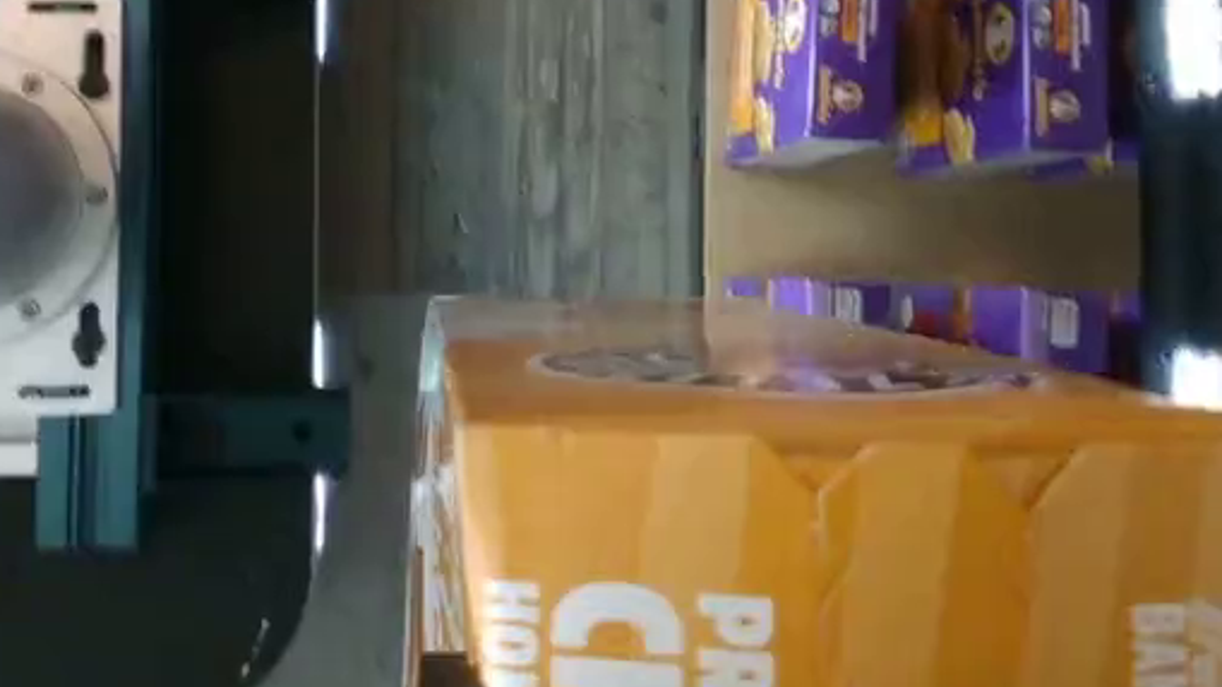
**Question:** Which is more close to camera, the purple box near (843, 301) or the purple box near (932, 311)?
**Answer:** the purple box near (843, 301)

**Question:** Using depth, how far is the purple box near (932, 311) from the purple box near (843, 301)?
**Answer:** 16.0 centimetres

